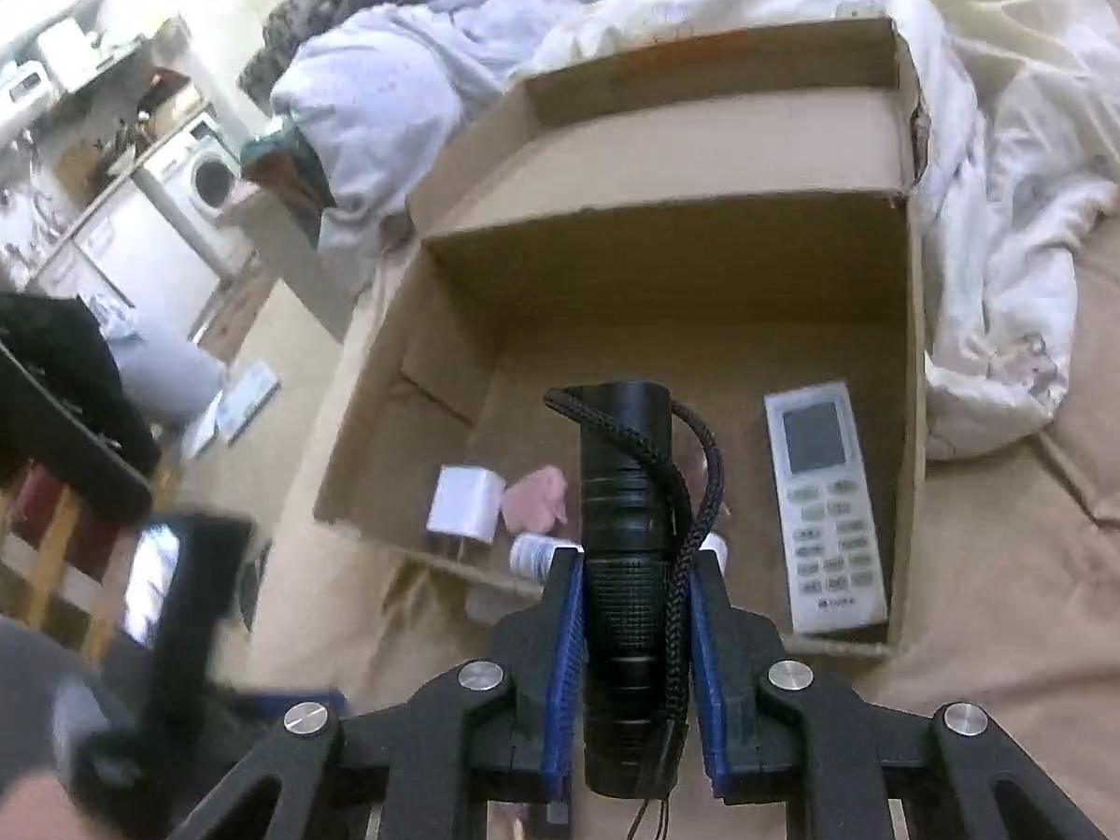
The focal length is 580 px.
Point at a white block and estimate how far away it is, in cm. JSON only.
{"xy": [463, 505], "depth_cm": 33.0}
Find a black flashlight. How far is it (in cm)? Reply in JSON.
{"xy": [630, 514], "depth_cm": 11.1}
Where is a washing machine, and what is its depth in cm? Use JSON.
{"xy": [205, 177], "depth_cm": 208.2}
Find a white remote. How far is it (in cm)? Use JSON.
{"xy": [826, 505], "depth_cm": 25.7}
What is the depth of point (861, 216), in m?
0.23
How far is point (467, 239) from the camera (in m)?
0.32
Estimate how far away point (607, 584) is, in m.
0.11
